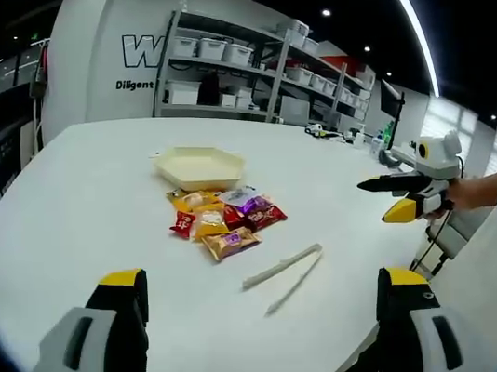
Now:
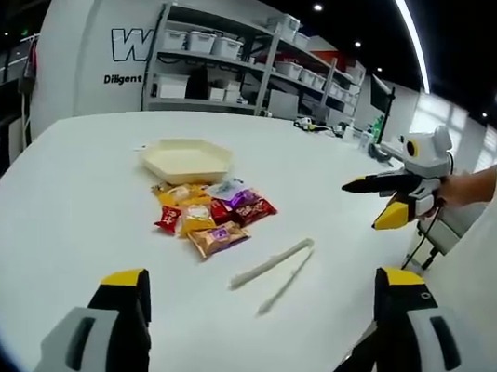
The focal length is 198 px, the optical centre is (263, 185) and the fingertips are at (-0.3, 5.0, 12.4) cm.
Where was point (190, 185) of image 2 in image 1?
[204, 192]
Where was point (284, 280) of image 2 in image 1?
[293, 283]
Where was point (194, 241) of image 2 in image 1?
[207, 245]
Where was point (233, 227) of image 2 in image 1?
[245, 232]
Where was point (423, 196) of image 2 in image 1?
[431, 195]
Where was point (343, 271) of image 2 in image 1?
[350, 275]
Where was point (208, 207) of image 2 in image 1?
[222, 213]
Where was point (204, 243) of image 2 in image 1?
[217, 247]
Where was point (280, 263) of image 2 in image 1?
[289, 267]
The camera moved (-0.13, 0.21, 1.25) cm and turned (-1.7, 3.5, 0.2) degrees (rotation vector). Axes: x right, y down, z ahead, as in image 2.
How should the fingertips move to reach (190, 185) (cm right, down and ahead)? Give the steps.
Same point in image 1: (204, 192)
Lens distortion: small
Without the rotation = (204, 192) rotated by (1.7, -3.5, -0.2) degrees = (191, 186)
Disparity in x = 191 − 190 = 1 px, too small to triangulate
Depth ≈ 33.3 cm
Right of the camera ≈ -13.0 cm
Down from the camera ≈ 0.0 cm
From the fingertips = (right, down, depth) − fingertips = (-13.0, 0.0, 33.3) − (-0.3, 5.0, 12.4) = (-12.7, -5.0, 20.9) cm
Is that point where the fingertips would close? no
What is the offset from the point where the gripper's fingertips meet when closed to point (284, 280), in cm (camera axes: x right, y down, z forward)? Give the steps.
Same point in image 1: (293, 283)
Lens distortion: too large to triangulate
Depth ≈ 22.4 cm
Right of the camera ≈ 2.6 cm
Down from the camera ≈ 11.8 cm
From the fingertips = (right, down, depth) − fingertips = (2.6, 11.8, 22.4) − (-0.3, 5.0, 12.4) = (2.9, 6.8, 10.0) cm
Is that point where the fingertips would close? no
